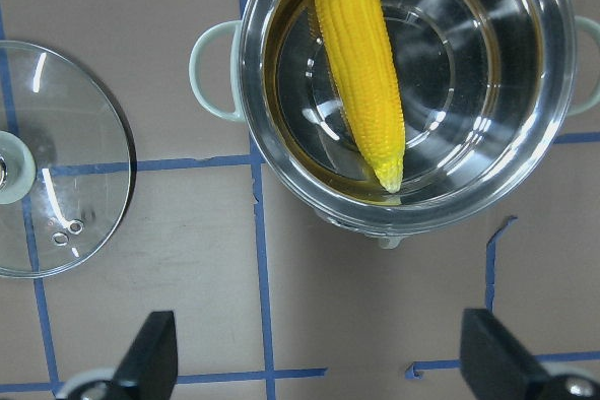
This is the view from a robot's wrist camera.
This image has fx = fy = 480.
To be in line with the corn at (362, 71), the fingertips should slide 45 mm right.
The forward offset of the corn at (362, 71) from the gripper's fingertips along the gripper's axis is 235 mm.
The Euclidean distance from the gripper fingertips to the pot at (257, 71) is 227 mm.
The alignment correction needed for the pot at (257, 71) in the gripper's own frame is 35 mm left and 96 mm up.
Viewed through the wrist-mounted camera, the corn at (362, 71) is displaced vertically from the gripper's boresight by 98 mm up.
